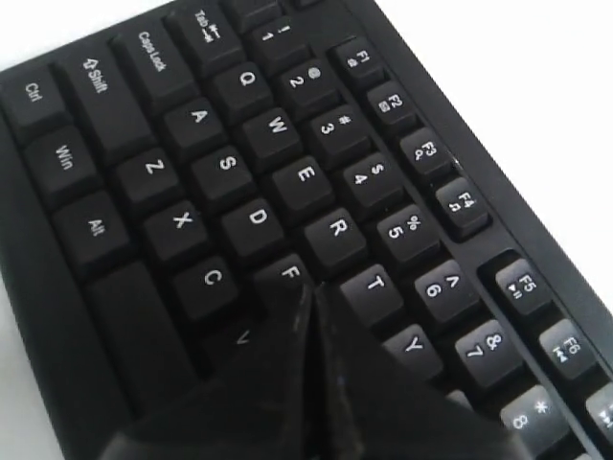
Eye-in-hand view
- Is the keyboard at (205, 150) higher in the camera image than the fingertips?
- Yes.
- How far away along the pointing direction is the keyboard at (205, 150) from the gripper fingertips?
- Looks like 39 mm.
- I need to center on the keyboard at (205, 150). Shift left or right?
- Left.
